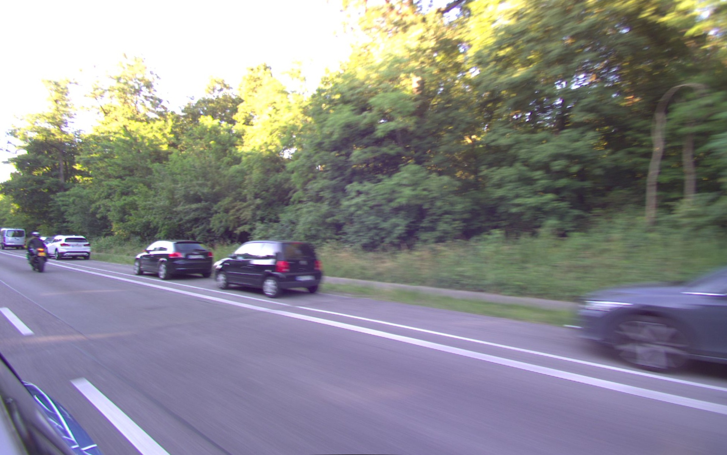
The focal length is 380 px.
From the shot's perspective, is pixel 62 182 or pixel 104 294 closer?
pixel 104 294

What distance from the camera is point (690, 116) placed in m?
13.7

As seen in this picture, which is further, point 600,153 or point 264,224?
point 264,224

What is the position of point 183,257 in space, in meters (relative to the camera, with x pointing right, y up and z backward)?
(-6.15, -1.07, -13.34)

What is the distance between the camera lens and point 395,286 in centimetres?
1120

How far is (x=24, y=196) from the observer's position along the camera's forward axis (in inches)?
2021

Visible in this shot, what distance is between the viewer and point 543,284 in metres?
10.4

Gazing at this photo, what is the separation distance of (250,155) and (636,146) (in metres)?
21.8

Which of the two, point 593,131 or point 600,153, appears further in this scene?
point 593,131

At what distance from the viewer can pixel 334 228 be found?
61.2 ft

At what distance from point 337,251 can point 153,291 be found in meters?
8.12

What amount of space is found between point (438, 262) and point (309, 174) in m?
11.4

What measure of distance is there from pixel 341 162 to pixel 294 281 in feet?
32.1

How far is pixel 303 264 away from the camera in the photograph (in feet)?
32.2

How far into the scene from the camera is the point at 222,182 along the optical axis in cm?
2469

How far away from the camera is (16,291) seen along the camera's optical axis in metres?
10.5

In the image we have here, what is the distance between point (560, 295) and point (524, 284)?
975 millimetres

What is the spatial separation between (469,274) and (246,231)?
592 inches

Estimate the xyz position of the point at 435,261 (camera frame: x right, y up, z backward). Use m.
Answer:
(2.82, -1.24, -13.69)

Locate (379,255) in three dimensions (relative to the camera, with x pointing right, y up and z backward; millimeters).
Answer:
(944, -1227, -16312)

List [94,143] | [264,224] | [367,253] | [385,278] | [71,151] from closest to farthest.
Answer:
[385,278] → [367,253] → [264,224] → [94,143] → [71,151]

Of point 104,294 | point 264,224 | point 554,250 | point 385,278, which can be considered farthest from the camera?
point 264,224

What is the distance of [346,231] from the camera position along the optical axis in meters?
17.4
